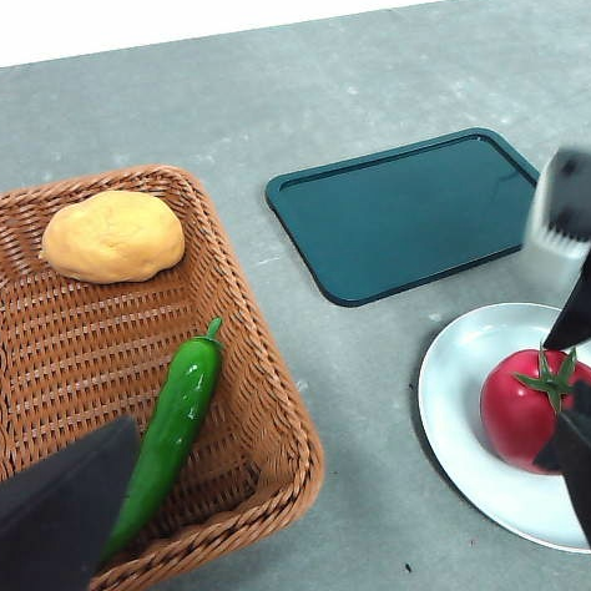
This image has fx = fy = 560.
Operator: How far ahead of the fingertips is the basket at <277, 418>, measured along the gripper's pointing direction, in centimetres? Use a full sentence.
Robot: Only counting the approach direction, the basket at <277, 418> is forward of the fingertip plane by 17.8 centimetres.
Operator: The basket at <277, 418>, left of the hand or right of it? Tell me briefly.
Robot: The basket at <277, 418> lies to the gripper's left.
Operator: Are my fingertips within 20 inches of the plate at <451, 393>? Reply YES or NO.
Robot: YES
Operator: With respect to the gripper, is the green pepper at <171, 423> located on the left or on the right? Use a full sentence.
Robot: Relative to my fingers, the green pepper at <171, 423> is on my left.
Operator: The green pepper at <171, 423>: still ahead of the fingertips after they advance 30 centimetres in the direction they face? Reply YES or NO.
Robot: NO
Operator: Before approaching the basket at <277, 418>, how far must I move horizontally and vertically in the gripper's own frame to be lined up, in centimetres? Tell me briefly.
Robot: It's 4.2 centimetres left and 11.3 centimetres down.
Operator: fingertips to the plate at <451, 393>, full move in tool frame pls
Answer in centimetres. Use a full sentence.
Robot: The gripper should go 7.4 centimetres right, 14.1 centimetres down and 25.3 centimetres forward.
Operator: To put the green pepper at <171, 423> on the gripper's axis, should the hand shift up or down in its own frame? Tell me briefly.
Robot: Move the gripper down.
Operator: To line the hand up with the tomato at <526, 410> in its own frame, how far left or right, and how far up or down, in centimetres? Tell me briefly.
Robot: The gripper should go 10.7 centimetres right and 11.8 centimetres down.
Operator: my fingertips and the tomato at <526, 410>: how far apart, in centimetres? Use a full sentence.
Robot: The straight-line distance between the gripper tips and the tomato at <526, 410> is 25.1 centimetres.
